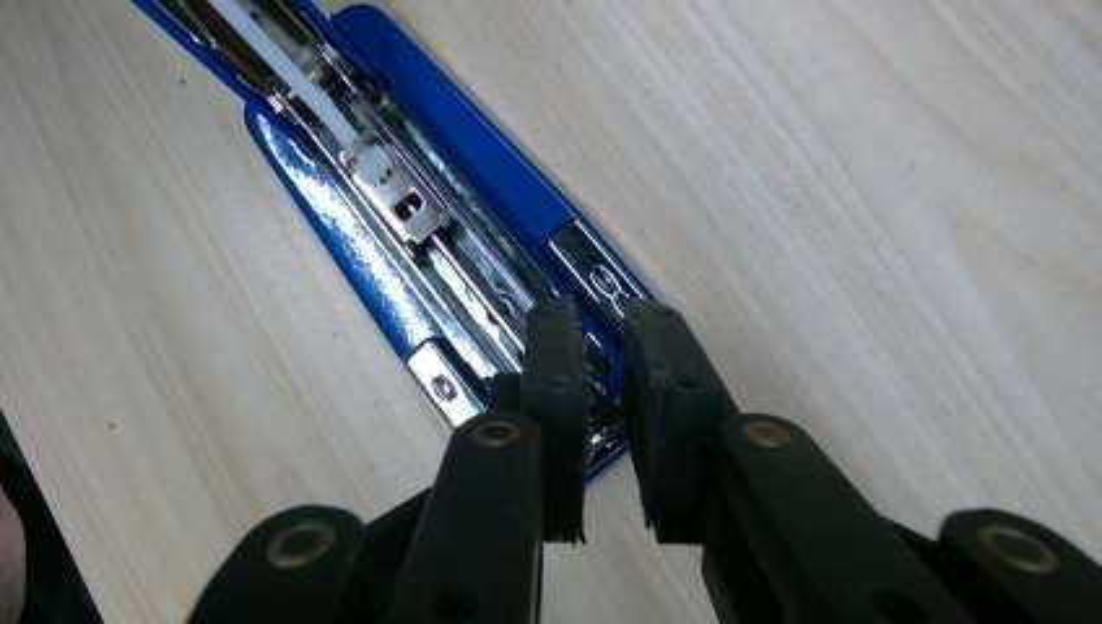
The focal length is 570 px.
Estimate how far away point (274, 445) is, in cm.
15.1
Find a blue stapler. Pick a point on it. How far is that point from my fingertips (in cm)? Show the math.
Where the fingertips would meet: pixel (594, 344), depth ≈ 11.2 cm
Blue stapler: pixel (456, 240), depth ≈ 13.7 cm
Ahead = object depth − fingertip depth = 13.7 − 11.2 = 2.5 cm
Right of the fingertips ≈ -3.2 cm
Down from the fingertips ≈ -2.4 cm
Straight-line distance = √(ahead² + right² + down²) = √(2.5² + (-3.2)² + (-2.4)²) = 4.7 cm
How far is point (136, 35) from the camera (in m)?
0.167
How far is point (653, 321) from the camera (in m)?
0.088
